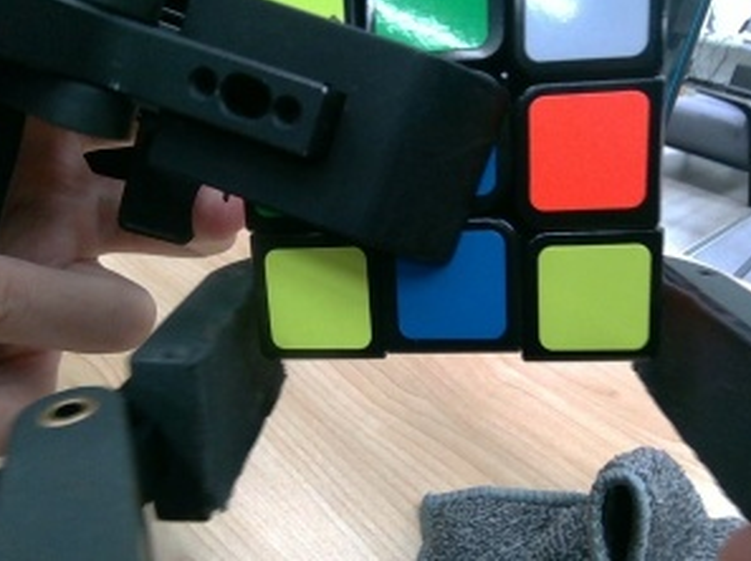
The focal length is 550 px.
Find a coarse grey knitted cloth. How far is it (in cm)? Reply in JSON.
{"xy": [641, 519], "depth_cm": 14.6}
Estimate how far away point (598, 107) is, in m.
0.07
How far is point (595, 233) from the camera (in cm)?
6.9
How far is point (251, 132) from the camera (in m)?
0.06
